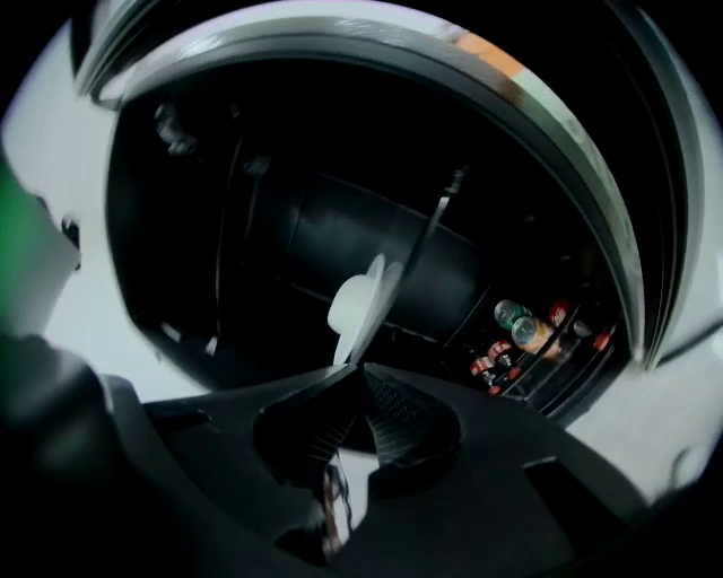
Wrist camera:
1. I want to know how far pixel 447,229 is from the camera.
Pixel 447,229 sits about 31.5 cm away.
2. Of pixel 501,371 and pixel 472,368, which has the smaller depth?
Pixel 501,371 is in front.
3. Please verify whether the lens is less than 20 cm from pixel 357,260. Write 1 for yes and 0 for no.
0
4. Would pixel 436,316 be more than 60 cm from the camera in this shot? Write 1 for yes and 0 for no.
0
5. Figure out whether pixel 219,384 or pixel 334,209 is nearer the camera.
pixel 219,384
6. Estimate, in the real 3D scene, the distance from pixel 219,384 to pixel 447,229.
About 45.4 cm apart.
